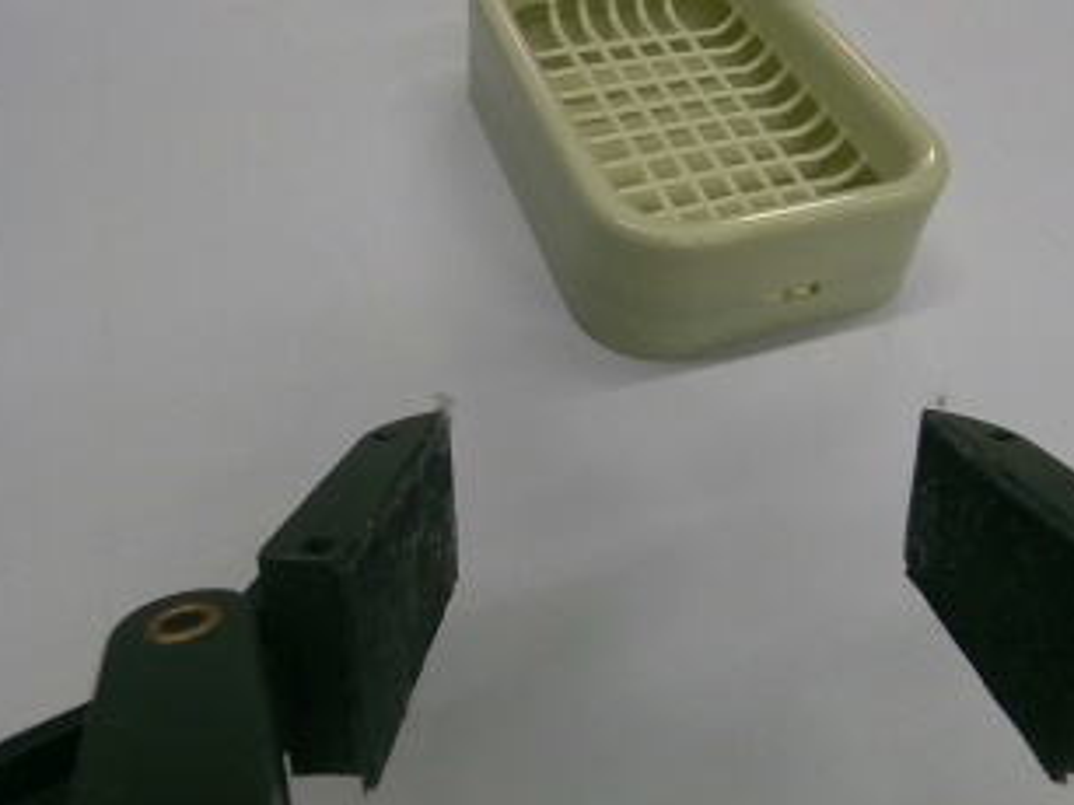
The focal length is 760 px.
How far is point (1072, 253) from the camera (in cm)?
19.9
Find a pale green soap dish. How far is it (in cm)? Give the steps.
Pixel: (725, 166)
Edges: (509, 178), (946, 178)
Size in pixels = 946 - 509 = 437 px
Physical size ≈ 10.0 cm
Distance = focal length * physical size / size in pixels = 760 * 10.0 / 437 = 17.4 cm
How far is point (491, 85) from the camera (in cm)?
19.3
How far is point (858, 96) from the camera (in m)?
0.18
